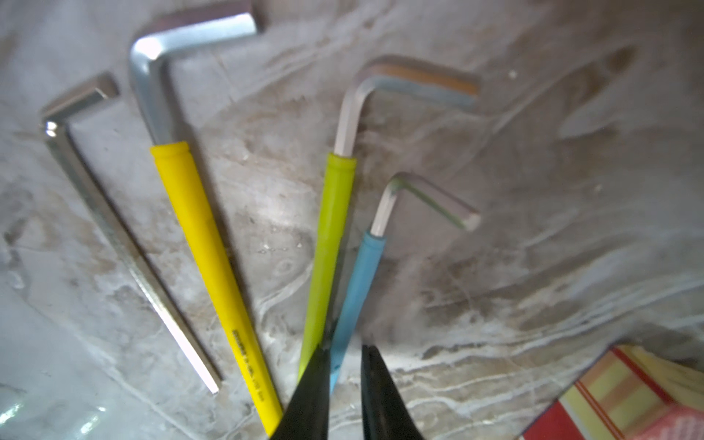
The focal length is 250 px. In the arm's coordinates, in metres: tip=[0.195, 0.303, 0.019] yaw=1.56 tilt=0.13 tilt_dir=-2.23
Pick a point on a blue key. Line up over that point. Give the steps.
Blue key: pixel (358, 281)
Spot straight below the gripper: (349, 353)
Error right in the image ≈ 0.003 m
Error up in the image ≈ 0.032 m
Image right, in the arm's axes = (cos(yaw), sin(yaw)) = (cos(1.56), sin(1.56)) = (0.011, 1.000)
Image up, in the arm's axes = (-sin(yaw), cos(yaw)) = (-1.000, 0.011)
Move = error right * image right + error up * image up = 0.003 * (0.011, 1.000) + 0.032 * (-1.000, 0.011) = (-0.032, 0.003) m
Goal = tip + move = (0.195, 0.303) + (-0.032, 0.003) = (0.163, 0.306) m
Distance to move = sqrt((-0.032)^2 + 0.003^2) = 0.032 m
Lined up before the move (within 0.02 m)? 0.032 >= 0.02, so no
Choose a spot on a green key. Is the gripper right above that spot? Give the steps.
Green key: pixel (329, 247)
Spot straight below the gripper: (349, 353)
Error right in the image ≈ -0.006 m
Error up in the image ≈ 0.045 m
Image right, in the arm's axes = (cos(yaw), sin(yaw)) = (cos(1.56), sin(1.56)) = (0.011, 1.000)
Image up, in the arm's axes = (-sin(yaw), cos(yaw)) = (-1.000, 0.011)
Move = error right * image right + error up * image up = -0.006 * (0.011, 1.000) + 0.045 * (-1.000, 0.011) = (-0.045, -0.006) m
Goal = tip + move = (0.195, 0.303) + (-0.045, -0.006) = (0.150, 0.297) m
Distance to move = sqrt((-0.045)^2 + (-0.006)^2) = 0.045 m
Lined up (within 0.02 m)? 0.045 >= 0.02, so no
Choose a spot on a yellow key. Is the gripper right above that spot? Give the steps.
Yellow key: pixel (206, 244)
Spot straight below the gripper: (349, 353)
Error right in the image ≈ -0.045 m
Error up in the image ≈ 0.046 m
Image right, in the arm's axes = (cos(yaw), sin(yaw)) = (cos(1.56), sin(1.56)) = (0.011, 1.000)
Image up, in the arm's axes = (-sin(yaw), cos(yaw)) = (-1.000, 0.011)
Move = error right * image right + error up * image up = -0.045 * (0.011, 1.000) + 0.046 * (-1.000, 0.011) = (-0.046, -0.044) m
Goal = tip + move = (0.195, 0.303) + (-0.046, -0.044) = (0.149, 0.259) m
Distance to move = sqrt((-0.046)^2 + (-0.044)^2) = 0.064 m
Lined up (within 0.02 m)? 0.064 >= 0.02, so no
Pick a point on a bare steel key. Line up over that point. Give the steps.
Bare steel key: pixel (114, 229)
Spot straight below the gripper: (349, 353)
Error right in the image ≈ -0.081 m
Error up in the image ≈ 0.047 m
Image right, in the arm's axes = (cos(yaw), sin(yaw)) = (cos(1.56), sin(1.56)) = (0.011, 1.000)
Image up, in the arm's axes = (-sin(yaw), cos(yaw)) = (-1.000, 0.011)
Move = error right * image right + error up * image up = -0.081 * (0.011, 1.000) + 0.047 * (-1.000, 0.011) = (-0.048, -0.080) m
Goal = tip + move = (0.195, 0.303) + (-0.048, -0.080) = (0.147, 0.223) m
Distance to move = sqrt((-0.048)^2 + (-0.080)^2) = 0.093 m
Lined up before the move (within 0.02 m)? 0.093 >= 0.02, so no
